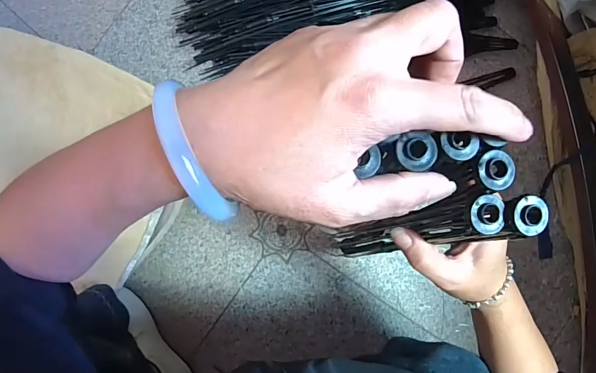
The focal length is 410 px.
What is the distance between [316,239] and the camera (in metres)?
0.71

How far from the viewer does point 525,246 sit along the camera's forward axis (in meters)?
0.68

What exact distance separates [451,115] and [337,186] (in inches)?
2.02

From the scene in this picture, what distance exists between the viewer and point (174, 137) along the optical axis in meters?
0.15

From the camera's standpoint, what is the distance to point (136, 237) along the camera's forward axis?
67.7 centimetres

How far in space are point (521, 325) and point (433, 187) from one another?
208mm

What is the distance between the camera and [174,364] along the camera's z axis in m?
0.68

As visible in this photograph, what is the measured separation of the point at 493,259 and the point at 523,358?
0.12 m

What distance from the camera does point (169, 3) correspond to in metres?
0.80

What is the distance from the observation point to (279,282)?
0.71 m

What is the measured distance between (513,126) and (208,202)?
0.13 metres

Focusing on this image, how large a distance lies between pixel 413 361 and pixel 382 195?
218 mm

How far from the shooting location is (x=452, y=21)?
15.2 cm

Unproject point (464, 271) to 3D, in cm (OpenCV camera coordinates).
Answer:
(11.3, 5.9, 25.9)

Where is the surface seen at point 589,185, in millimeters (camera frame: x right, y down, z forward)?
(469, 2, 538)

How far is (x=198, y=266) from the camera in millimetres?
732

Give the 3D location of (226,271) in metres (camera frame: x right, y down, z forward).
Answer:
(-0.130, 0.154, 0.724)
